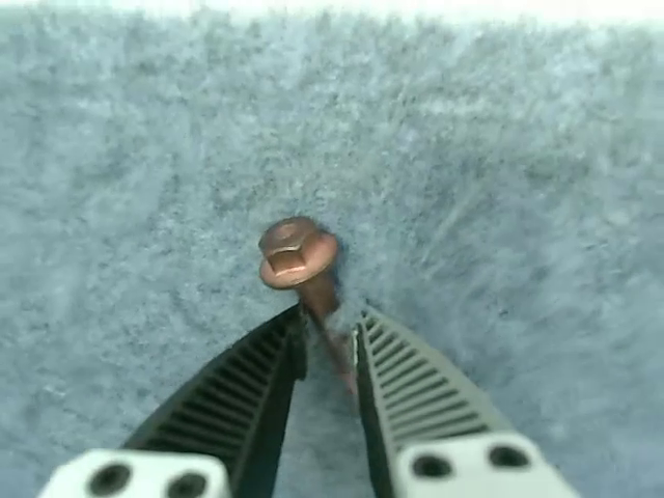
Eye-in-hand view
Operator: Depth estimate for the copper bolt at (298, 254), please. Roughly is fine.
Robot: 0.11m.
Operator: Say the depth of point (138, 92). Roughly is fine.
Robot: 0.10m.
Operator: Looking at this photo, what's the depth of point (472, 444)? Roughly is fine.
Robot: 0.08m.
Operator: Seen from the camera, which is farther off, point (651, 136) or point (175, 329)?
Robot: Point (175, 329).
Operator: Judging from the image, how far is point (506, 175) from the copper bolt at (298, 254)? Roughly is fine.
Robot: 0.05m.
Operator: Work out how far point (387, 210) is from the camera's viewpoint. Roughly is fine.
Robot: 0.11m.
Operator: What's the depth to point (506, 175)? Roughly is fine.
Robot: 0.11m.
Operator: depth from camera for point (162, 35)
Roughly is fine.
Robot: 0.10m.
